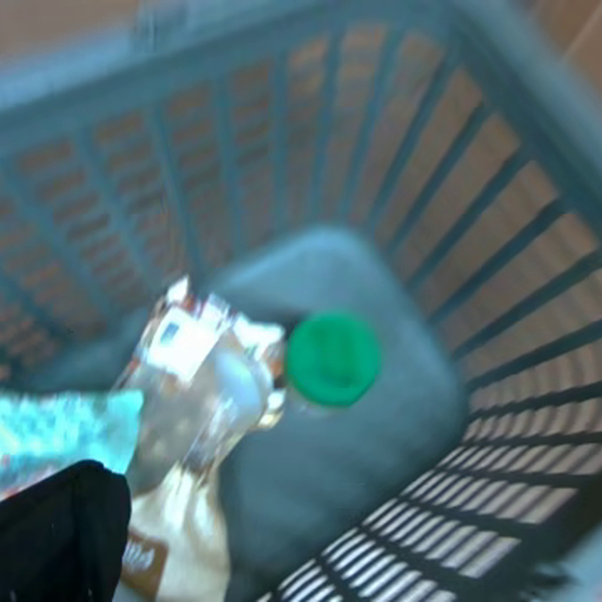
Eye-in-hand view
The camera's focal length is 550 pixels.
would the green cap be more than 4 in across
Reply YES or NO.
NO
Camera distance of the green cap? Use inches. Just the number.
15.3
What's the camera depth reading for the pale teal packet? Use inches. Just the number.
14.4
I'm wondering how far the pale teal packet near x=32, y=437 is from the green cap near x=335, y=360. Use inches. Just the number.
8.4
